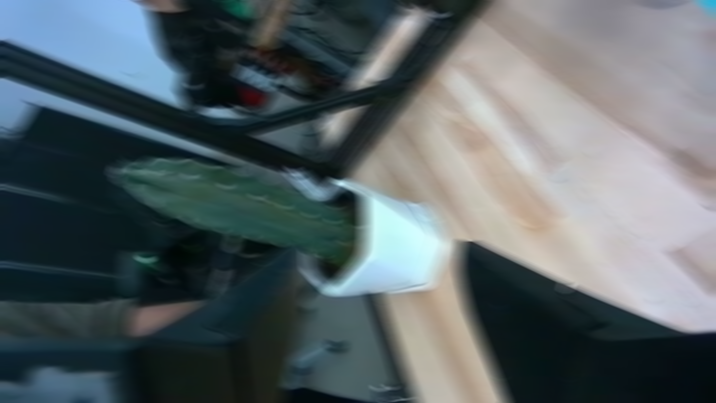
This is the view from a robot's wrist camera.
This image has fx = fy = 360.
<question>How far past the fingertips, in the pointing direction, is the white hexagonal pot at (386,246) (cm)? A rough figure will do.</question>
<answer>27 cm.</answer>
